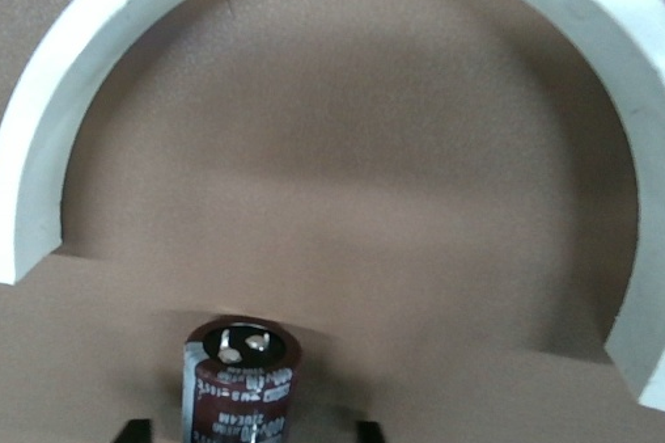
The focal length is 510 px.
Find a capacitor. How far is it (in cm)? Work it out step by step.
Location: (238, 414)
Edges: (182, 407), (287, 425)
Apparent size = √((287 − 182)² + (425 − 407)²) = 107 px
Actual size ≈ 2.7 cm
Depth = focal length × actual size / apparent size = 510 × 2.7 / 107 = 12.9 cm
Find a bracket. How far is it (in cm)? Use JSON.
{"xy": [32, 159], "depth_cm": 11.0}
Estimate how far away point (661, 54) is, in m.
0.089
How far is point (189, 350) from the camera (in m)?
0.127
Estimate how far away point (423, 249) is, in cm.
13.2
